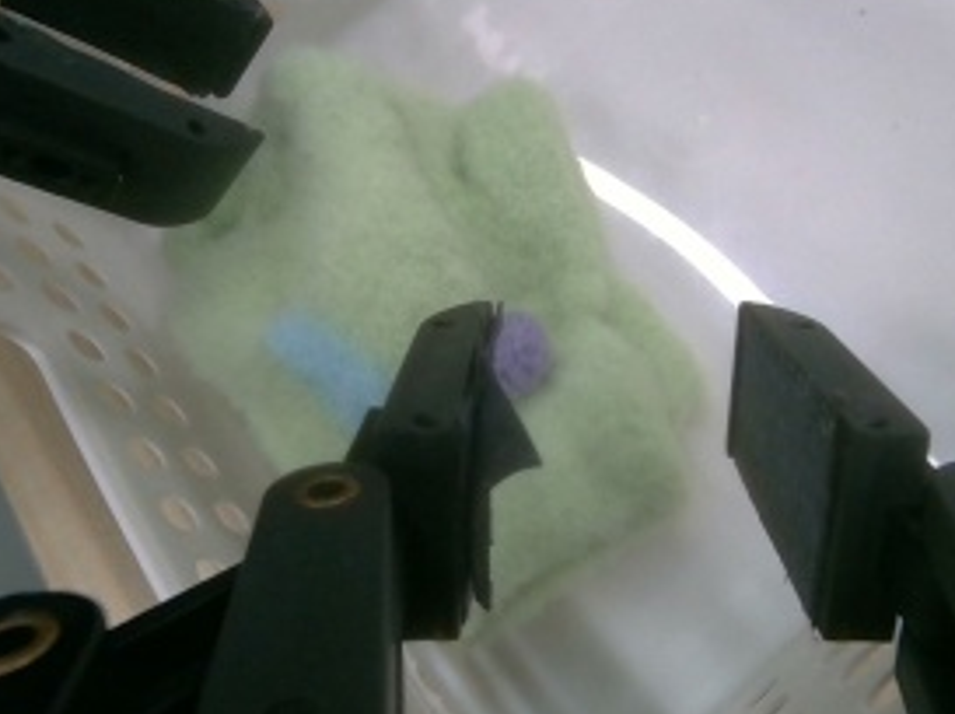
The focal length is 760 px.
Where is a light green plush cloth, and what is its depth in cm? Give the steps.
Position in the image: (407, 208)
Edge pixels: (260, 436), (592, 203)
Span in the image = sqrt((592 - 260)^2 + (436 - 203)^2) = 406 px
Physical span ≈ 7.3 cm
Depth = focal length * physical span / span in the image = 760 * 7.3 / 406 = 13.7 cm
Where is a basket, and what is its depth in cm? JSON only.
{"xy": [925, 106], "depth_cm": 17.3}
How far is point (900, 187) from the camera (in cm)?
16.8
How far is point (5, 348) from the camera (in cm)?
21.3
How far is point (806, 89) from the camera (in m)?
0.18
